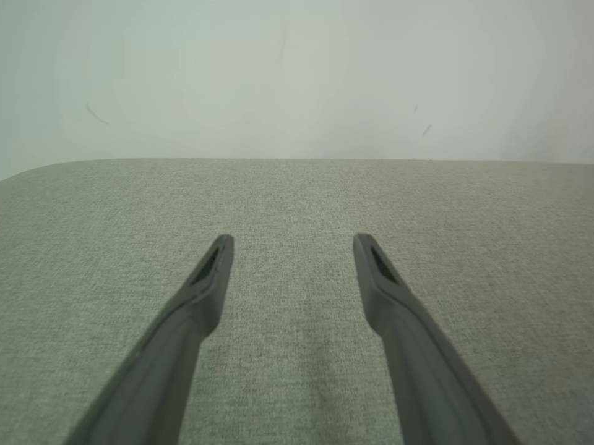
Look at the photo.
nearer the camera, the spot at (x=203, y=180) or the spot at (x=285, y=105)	The spot at (x=203, y=180)
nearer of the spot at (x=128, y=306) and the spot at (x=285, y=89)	The spot at (x=128, y=306)
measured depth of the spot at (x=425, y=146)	54.7 centimetres
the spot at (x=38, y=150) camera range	48.5 centimetres
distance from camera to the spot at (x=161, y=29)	42.9 centimetres
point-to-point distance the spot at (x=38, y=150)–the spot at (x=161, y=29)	29.3 centimetres
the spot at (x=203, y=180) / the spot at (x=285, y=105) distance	26.1 centimetres
